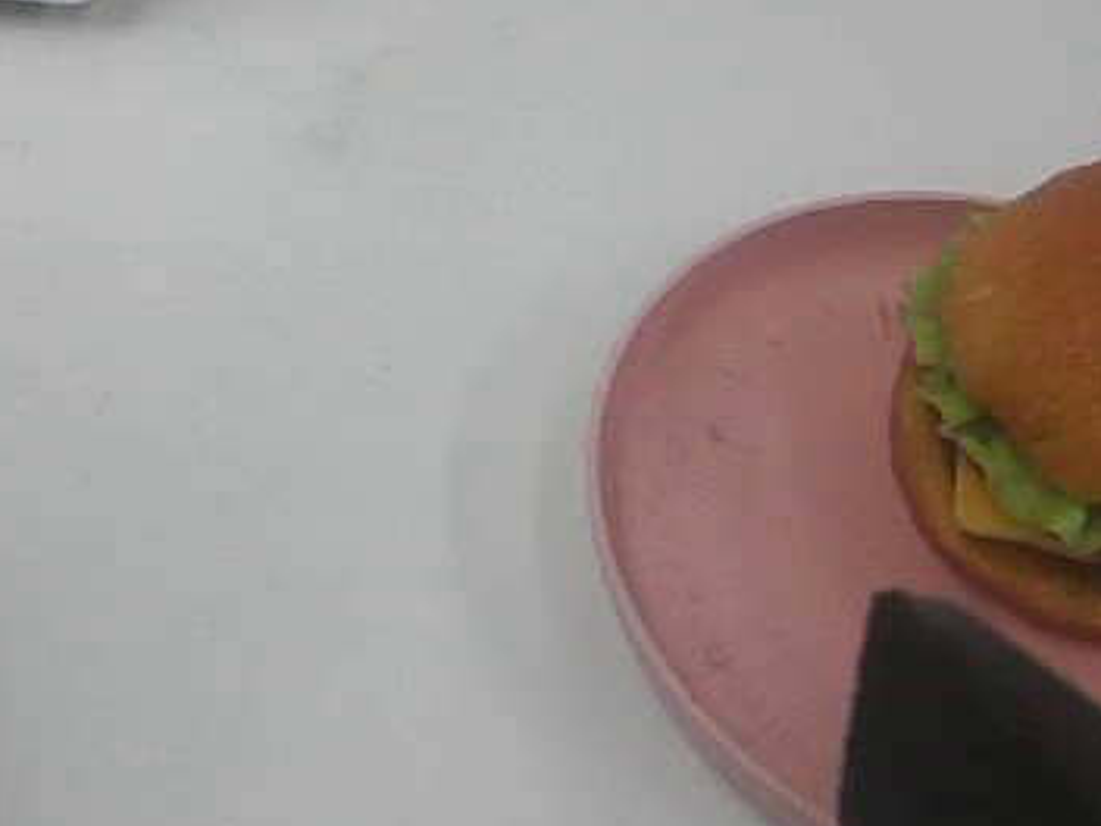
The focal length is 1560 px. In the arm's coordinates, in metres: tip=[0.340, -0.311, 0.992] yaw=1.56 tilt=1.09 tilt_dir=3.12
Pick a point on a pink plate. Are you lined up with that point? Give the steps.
Pink plate: pixel (761, 464)
Going straight down, the gripper lands: below the image
Gap right in the image: about 0.104 m
Gap up in the image: about 0.189 m
Image right, in the arm's axes = (cos(yaw), sin(yaw)) = (cos(1.56), sin(1.56)) = (0.011, 1.000)
Image up, in the arm's axes = (-sin(yaw), cos(yaw)) = (-1.000, 0.011)
Move = gap right * image right + gap up * image up = 0.104 * (0.011, 1.000) + 0.189 * (-1.000, 0.011) = (-0.188, 0.106) m
New position = tip + move = (0.340, -0.311) + (-0.188, 0.106) = (0.152, -0.205) m
Distance to move = sqrt((-0.188)^2 + 0.106^2) = 0.216 m
Lined up (within 0.02 m)? 0.216 >= 0.02, so no
